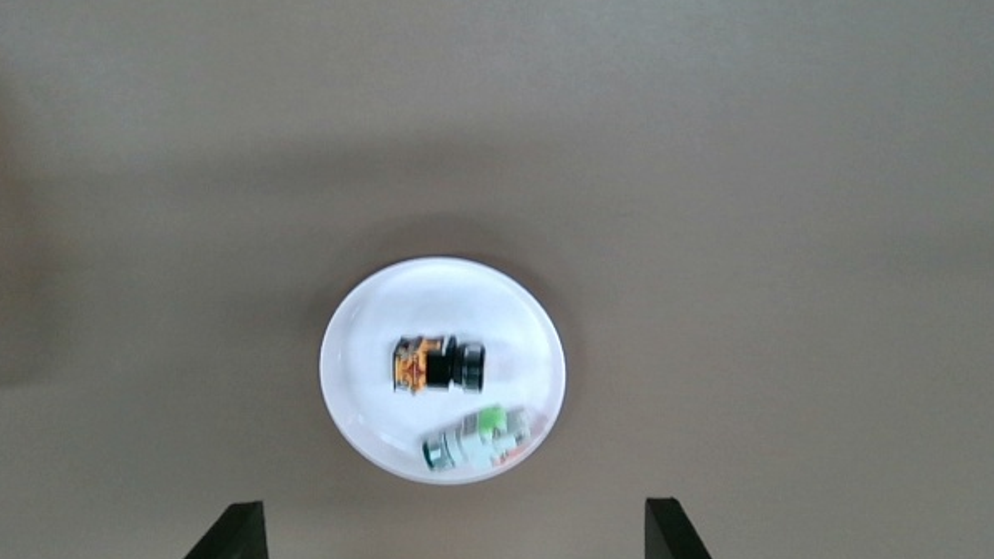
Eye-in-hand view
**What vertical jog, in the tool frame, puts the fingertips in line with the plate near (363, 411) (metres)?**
0.084 metres down

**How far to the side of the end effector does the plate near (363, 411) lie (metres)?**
0.091 metres left

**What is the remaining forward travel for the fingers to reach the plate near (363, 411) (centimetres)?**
33.2 centimetres

